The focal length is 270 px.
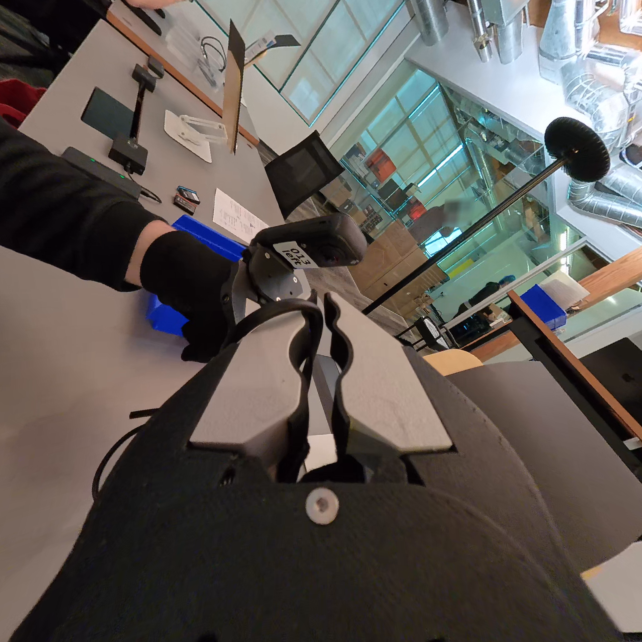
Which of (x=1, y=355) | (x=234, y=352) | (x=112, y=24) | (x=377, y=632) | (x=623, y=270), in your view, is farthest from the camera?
(x=623, y=270)

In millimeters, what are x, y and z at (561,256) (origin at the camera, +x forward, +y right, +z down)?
(3322, 2963, -798)

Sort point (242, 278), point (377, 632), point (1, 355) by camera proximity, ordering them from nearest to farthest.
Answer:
point (377, 632)
point (242, 278)
point (1, 355)

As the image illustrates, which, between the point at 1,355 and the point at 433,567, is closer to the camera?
the point at 433,567

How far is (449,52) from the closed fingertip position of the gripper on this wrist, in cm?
515.7

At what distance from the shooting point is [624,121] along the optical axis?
7.194ft

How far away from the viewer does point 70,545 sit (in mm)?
247

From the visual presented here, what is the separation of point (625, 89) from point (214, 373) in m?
3.640

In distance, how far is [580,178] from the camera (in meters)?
1.537

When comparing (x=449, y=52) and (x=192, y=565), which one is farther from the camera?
(x=449, y=52)

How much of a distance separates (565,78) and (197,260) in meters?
3.784

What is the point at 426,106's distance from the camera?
15.322ft

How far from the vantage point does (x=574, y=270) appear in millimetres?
3409

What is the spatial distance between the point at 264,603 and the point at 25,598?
34.1 centimetres

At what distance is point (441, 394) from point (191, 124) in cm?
140.4

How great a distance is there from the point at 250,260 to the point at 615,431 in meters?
1.832

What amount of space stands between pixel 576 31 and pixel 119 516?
146.88 inches

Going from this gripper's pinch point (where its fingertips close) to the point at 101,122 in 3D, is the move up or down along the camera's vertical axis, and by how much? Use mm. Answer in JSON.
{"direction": "up", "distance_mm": 493}

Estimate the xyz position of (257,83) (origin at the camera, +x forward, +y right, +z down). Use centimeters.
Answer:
(400.2, -94.6, -352.5)

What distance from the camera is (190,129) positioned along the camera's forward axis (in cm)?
105.9

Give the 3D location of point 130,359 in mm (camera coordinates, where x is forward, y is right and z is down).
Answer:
(382, -270, 54)

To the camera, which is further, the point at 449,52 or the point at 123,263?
the point at 449,52

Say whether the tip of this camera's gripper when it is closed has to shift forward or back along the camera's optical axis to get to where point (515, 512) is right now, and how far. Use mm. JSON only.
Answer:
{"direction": "back", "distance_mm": 100}

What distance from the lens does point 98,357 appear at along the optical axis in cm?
35.6

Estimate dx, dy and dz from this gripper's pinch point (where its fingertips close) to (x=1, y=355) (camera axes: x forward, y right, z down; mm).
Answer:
(137, -344, 52)

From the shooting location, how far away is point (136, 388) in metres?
0.365

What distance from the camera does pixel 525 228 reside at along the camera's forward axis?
4.309 meters
